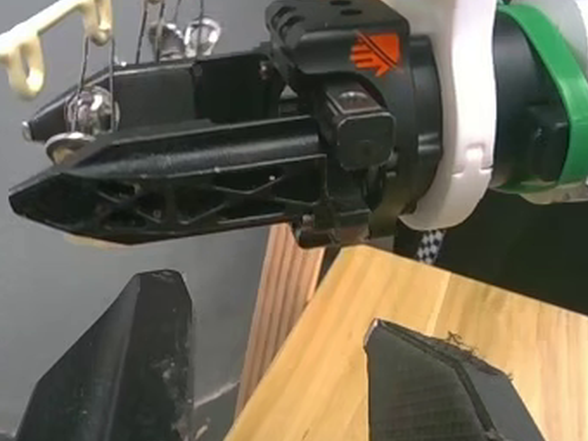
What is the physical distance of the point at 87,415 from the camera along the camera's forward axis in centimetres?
6.2

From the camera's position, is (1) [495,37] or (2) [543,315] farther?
(2) [543,315]

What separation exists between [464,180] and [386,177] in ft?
0.068

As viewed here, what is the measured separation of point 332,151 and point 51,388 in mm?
93

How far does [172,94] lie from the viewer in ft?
0.583

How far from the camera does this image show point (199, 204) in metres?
0.147

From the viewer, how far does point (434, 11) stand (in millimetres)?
161

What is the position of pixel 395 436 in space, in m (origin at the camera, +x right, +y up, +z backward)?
(0.013, -0.028, -0.088)

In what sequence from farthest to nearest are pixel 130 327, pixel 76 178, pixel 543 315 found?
pixel 543 315 > pixel 76 178 > pixel 130 327

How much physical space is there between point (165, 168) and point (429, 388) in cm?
7.7

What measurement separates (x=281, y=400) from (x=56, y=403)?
34.5cm

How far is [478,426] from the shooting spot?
72 mm

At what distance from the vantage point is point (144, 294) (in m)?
0.082

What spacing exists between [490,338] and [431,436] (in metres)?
0.410

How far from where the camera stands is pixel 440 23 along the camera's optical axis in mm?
161

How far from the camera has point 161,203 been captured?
5.68 inches

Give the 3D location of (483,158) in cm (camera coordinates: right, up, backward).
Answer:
(4.5, 1.5, -17.0)

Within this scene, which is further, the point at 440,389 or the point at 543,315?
the point at 543,315

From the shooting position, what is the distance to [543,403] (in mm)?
417

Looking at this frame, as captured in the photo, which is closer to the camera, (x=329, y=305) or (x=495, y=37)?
(x=495, y=37)

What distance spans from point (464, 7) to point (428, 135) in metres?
0.029

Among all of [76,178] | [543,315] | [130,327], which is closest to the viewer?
[130,327]

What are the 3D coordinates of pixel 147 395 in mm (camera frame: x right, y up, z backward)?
(-15, -18, -68)
